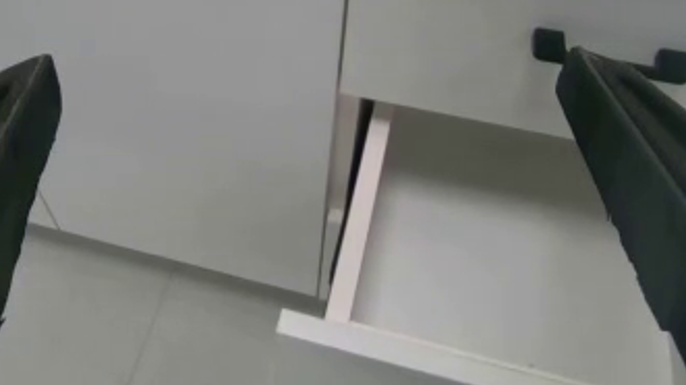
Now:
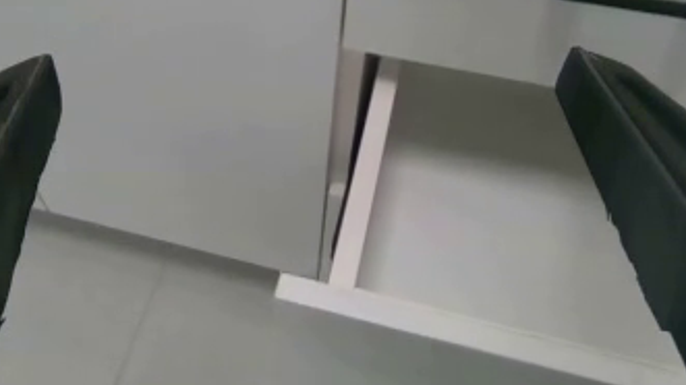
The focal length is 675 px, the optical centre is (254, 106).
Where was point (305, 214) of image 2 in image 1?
[304, 237]
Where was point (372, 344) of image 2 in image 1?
[365, 373]
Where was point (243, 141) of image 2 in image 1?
[246, 172]
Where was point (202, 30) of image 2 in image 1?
[208, 74]
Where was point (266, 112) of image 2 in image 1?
[268, 147]
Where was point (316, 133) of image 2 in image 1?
[314, 166]
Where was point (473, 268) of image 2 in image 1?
[462, 293]
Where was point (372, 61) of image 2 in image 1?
[367, 104]
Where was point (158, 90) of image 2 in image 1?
[166, 124]
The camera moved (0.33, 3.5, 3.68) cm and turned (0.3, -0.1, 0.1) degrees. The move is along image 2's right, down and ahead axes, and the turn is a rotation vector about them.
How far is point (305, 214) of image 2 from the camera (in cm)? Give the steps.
Same point in image 1: (304, 237)
Lens distortion: small
Without the rotation = (304, 237) rotated by (-0.3, 0.1, -0.1) degrees = (305, 241)
Disparity in y = 241 - 214 = 27 px
Pixels from centre = 241 - 106 = 135 px
Depth = (focal length · move down - pixels from centre · move ahead) / disparity = (675 · 3.5 - 135 · 3.68) / 27 = (2362.5 - 496.8) / 27 = 1865.7 / 27 = 69.1 cm
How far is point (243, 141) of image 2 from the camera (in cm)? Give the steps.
Same point in image 1: (246, 172)
Lens distortion: small
Without the rotation = (246, 172) rotated by (-0.3, 0.1, -0.1) degrees = (247, 176)
Disparity in y = 176 - 141 = 35 px
Pixels from centre = 176 - 106 = 70 px
Depth = (focal length · move down - pixels from centre · move ahead) / disparity = (675 · 3.5 - 70 · 3.68) / 35 = (2362.5 - 257.6) / 35 = 2104.9 / 35 = 60.1 cm
